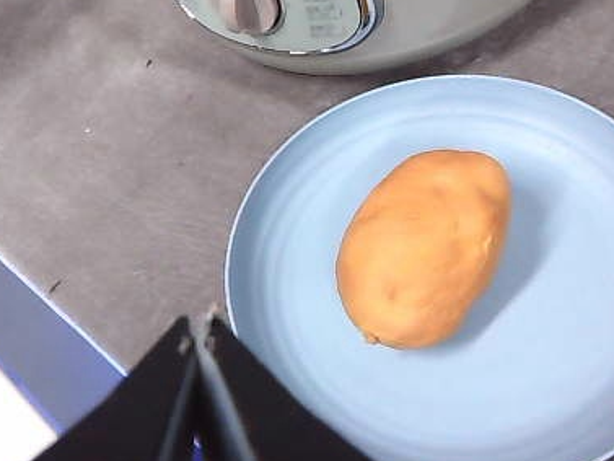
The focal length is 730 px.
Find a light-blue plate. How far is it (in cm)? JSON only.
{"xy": [574, 351], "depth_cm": 30.9}
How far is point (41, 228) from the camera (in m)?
0.44
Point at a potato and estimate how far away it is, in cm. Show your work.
Location: (422, 243)
Endpoints: (389, 344), (454, 149)
Apparent size = sqrt((454 - 389)**2 + (344 - 149)**2) = 206 px
Physical size ~ 8.8 cm
Depth = focal length * physical size / apparent size = 730 * 8.8 / 206 = 31.2 cm
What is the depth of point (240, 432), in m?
0.09
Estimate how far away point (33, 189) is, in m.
0.46
